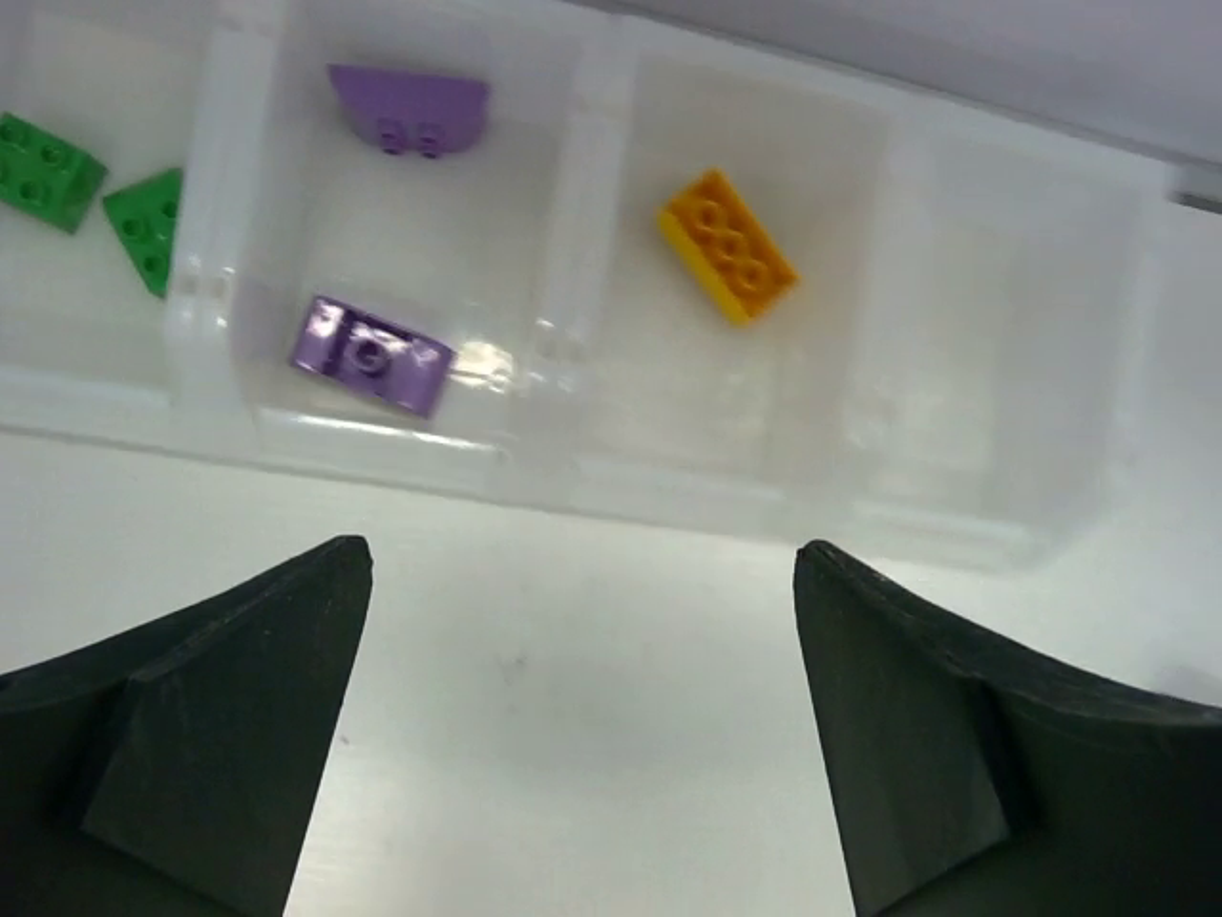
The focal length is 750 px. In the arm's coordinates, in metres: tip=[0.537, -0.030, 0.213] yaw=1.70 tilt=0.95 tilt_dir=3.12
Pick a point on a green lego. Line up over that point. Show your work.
Green lego: pixel (48, 176)
Going straight down, the gripper lands at: (503, 528)
Error right in the picture ≈ -0.184 m
Error up in the picture ≈ 0.139 m
Picture right, in the arm's axes = (cos(yaw), sin(yaw)) = (cos(1.70), sin(1.70)) = (-0.129, 0.992)
Picture up, in the arm's axes = (-sin(yaw), cos(yaw)) = (-0.992, -0.129)
Move = error right × picture right + error up × picture up = -0.184 × (-0.129, 0.992) + 0.139 × (-0.992, -0.129) = (-0.114, -0.200) m
Goal = tip + move = (0.537, -0.030) + (-0.114, -0.200) = (0.423, -0.230) m
Distance to move = √((-0.114)² + (-0.200)²) = 0.230 m
Lined up already (within 0.02 m)? 0.230 ≥ 0.02, so no
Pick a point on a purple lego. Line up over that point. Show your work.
Purple lego: pixel (401, 109)
Going straight down, the gripper lands at: (503, 528)
Error right in the picture ≈ -0.048 m
Error up in the picture ≈ 0.170 m
Picture right, in the arm's axes = (cos(yaw), sin(yaw)) = (cos(1.70), sin(1.70)) = (-0.129, 0.992)
Picture up, in the arm's axes = (-sin(yaw), cos(yaw)) = (-0.992, -0.129)
Move = error right × picture right + error up × picture up = -0.048 × (-0.129, 0.992) + 0.170 × (-0.992, -0.129) = (-0.162, -0.070) m
Goal = tip + move = (0.537, -0.030) + (-0.162, -0.070) = (0.375, -0.100) m
Distance to move = √((-0.162)² + (-0.070)²) = 0.176 m
Lined up already (within 0.02 m)? 0.176 ≥ 0.02, so no
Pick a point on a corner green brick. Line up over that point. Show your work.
Corner green brick: pixel (142, 211)
Going straight down, the gripper lands at: (503, 528)
Error right in the picture ≈ -0.149 m
Error up in the picture ≈ 0.127 m
Picture right, in the arm's axes = (cos(yaw), sin(yaw)) = (cos(1.70), sin(1.70)) = (-0.129, 0.992)
Picture up, in the arm's axes = (-sin(yaw), cos(yaw)) = (-0.992, -0.129)
Move = error right × picture right + error up × picture up = -0.149 × (-0.129, 0.992) + 0.127 × (-0.992, -0.129) = (-0.107, -0.164) m
Goal = tip + move = (0.537, -0.030) + (-0.107, -0.164) = (0.430, -0.194) m
Distance to move = √((-0.107)² + (-0.164)²) = 0.196 m
Lined up already (within 0.02 m)? 0.196 ≥ 0.02, so no
